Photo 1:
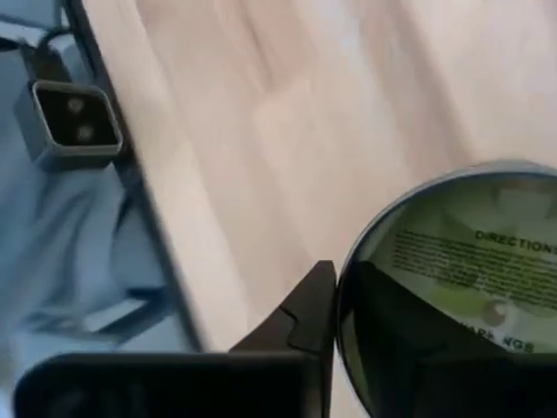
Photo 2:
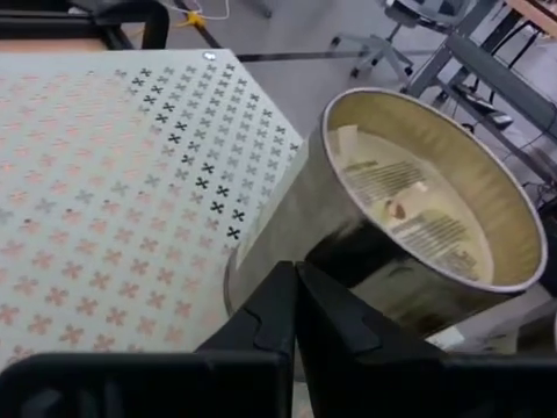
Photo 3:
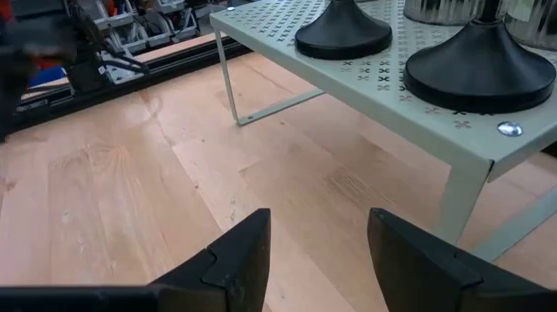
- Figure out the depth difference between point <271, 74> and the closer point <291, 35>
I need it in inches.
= 10.9
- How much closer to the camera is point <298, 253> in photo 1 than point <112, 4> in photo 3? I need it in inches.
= 67.8
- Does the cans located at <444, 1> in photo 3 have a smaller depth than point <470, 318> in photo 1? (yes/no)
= no
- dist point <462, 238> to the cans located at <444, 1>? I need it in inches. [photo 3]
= 7.0
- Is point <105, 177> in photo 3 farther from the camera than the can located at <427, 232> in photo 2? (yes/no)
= yes
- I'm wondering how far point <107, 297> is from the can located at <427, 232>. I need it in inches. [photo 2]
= 4.3
